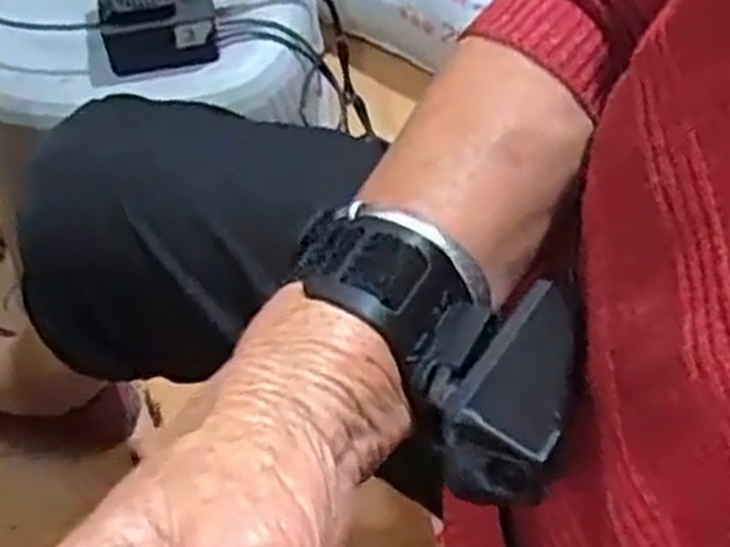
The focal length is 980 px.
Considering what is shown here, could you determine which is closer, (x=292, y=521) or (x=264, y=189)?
(x=292, y=521)

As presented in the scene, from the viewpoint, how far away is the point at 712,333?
234 mm

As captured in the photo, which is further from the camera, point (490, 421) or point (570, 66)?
point (570, 66)

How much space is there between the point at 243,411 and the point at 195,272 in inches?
8.44

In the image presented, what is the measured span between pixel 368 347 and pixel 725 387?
0.090 meters

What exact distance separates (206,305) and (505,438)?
224 millimetres

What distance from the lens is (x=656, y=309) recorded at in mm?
255

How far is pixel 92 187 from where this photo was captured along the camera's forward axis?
0.453 meters

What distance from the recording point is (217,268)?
0.455m

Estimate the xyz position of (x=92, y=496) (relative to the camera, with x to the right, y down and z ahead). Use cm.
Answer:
(-23.3, 19.1, 83.2)

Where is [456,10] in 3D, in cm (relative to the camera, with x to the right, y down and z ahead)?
(8.4, -24.4, 89.7)

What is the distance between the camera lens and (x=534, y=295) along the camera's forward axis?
0.304m

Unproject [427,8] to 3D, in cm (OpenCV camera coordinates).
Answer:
(5.8, -24.6, 90.0)

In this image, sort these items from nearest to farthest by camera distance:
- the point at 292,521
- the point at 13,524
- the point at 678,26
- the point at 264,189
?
1. the point at 292,521
2. the point at 678,26
3. the point at 264,189
4. the point at 13,524

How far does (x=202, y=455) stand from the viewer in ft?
0.757

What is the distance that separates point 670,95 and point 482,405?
9.7cm

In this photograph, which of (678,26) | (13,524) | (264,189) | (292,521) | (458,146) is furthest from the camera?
(13,524)

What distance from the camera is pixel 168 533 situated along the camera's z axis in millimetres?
222

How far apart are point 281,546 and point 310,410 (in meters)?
0.043

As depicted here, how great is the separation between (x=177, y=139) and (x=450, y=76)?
186 millimetres

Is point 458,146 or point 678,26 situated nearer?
point 678,26

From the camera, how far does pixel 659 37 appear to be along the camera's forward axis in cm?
27.1

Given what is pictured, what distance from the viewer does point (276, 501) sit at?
0.739 ft
